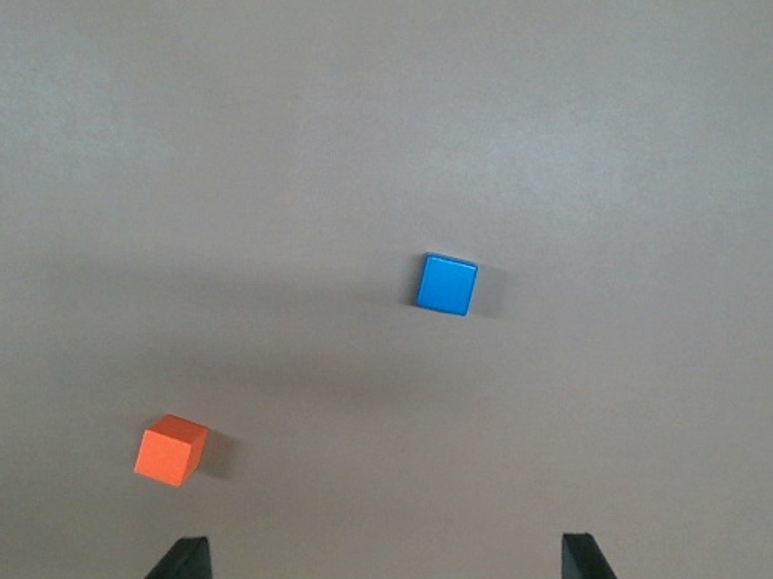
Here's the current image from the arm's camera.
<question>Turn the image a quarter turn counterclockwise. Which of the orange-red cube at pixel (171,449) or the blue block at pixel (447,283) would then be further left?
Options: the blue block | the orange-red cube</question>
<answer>the blue block</answer>
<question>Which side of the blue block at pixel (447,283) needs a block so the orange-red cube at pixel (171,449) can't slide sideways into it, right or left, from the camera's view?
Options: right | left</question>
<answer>left</answer>
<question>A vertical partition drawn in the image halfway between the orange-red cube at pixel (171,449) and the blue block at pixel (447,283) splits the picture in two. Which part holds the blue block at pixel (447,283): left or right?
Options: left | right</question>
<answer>right</answer>
